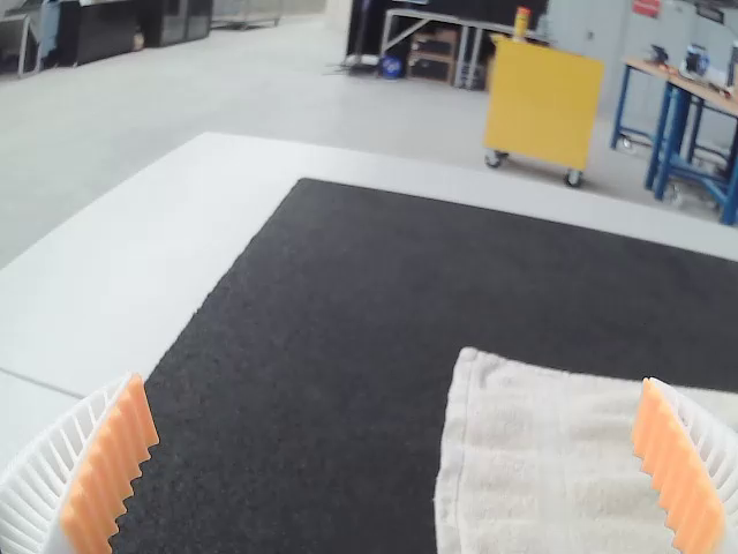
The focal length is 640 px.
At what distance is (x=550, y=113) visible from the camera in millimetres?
3898

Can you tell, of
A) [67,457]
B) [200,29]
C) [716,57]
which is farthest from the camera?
[200,29]

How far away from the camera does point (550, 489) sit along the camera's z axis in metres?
0.386

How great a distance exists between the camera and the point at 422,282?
63.8 cm

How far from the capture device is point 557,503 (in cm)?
37.3

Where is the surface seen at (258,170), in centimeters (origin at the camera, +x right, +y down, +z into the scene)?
(-20.4, -17.4, 90.6)

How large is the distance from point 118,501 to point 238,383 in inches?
13.85

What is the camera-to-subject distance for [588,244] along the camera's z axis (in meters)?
0.812

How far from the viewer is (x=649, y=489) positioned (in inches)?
15.10

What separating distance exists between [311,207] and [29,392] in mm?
466

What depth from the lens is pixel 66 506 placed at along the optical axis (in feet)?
0.268

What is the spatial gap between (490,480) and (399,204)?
1.654 ft

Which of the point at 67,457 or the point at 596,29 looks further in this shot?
the point at 596,29

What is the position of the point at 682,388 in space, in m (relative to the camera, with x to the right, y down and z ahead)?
(0.257, 0.090, 0.518)

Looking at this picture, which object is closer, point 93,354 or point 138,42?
point 93,354

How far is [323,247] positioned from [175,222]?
7.31 inches

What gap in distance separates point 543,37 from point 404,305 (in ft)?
22.983

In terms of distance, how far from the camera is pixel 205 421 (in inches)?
15.84

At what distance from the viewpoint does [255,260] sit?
63.1 centimetres

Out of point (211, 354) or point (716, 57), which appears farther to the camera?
point (716, 57)

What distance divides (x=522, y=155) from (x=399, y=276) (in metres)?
3.727

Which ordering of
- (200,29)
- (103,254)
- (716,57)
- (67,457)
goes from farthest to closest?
(200,29) → (716,57) → (103,254) → (67,457)

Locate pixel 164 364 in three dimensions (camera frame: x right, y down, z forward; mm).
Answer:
(-177, 57, 451)
